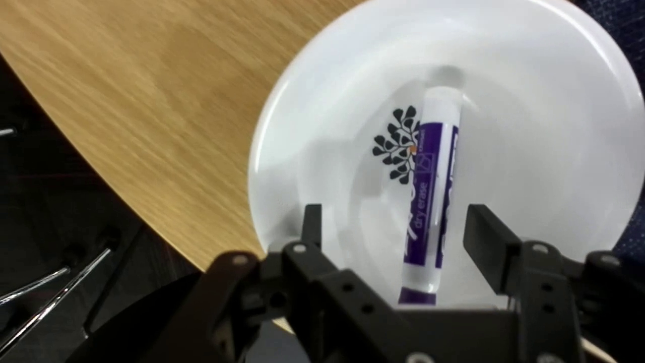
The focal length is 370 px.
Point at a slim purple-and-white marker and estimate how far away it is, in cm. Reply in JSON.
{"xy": [442, 100], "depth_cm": 17.3}
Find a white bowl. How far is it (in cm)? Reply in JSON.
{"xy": [550, 162], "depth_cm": 17.6}
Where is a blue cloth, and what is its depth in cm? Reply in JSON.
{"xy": [628, 26], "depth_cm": 16.4}
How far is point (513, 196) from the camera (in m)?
0.188
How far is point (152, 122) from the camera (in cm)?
19.7
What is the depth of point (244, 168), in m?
0.202
